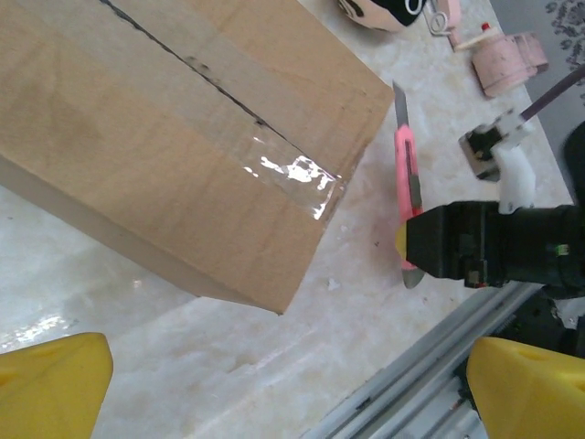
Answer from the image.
Operator: Position of the metal blade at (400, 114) w.r.t. the fingertips, camera axes x right, y down, z forward, in cm.
Robot: (13.0, -15.7, 31.5)
Operator: Please report the offset of the plush toy from the fingertips as a signed x, y, z triple in cm along the camera axes x right, y down, z forward.
Robot: (10.6, -24.7, 27.2)
